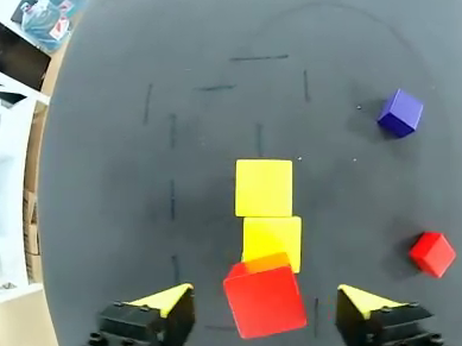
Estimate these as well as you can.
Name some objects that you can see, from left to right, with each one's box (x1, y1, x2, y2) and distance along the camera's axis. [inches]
1. red cube: [223, 264, 306, 339], 3.9 in
2. yellow cube: [235, 159, 293, 218], 5.1 in
3. yellow cube: [242, 216, 302, 273], 5.1 in
4. purple cube: [376, 89, 424, 138], 7.3 in
5. red cube: [410, 232, 456, 278], 7.1 in

